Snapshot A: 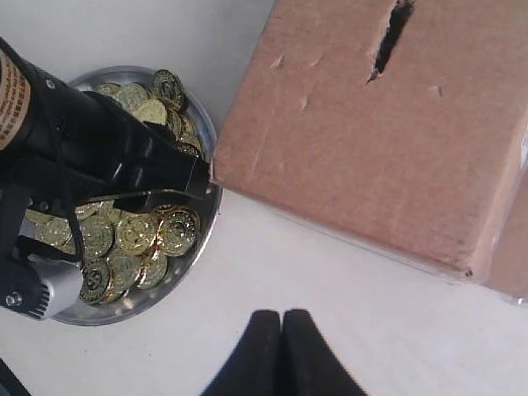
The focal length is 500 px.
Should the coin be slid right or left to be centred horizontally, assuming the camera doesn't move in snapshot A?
right
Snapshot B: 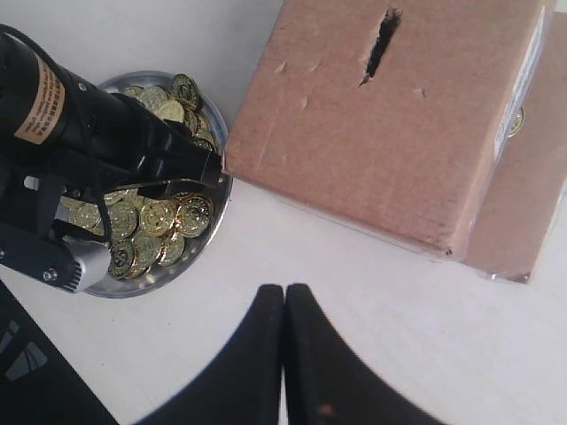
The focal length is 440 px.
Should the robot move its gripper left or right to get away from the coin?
right
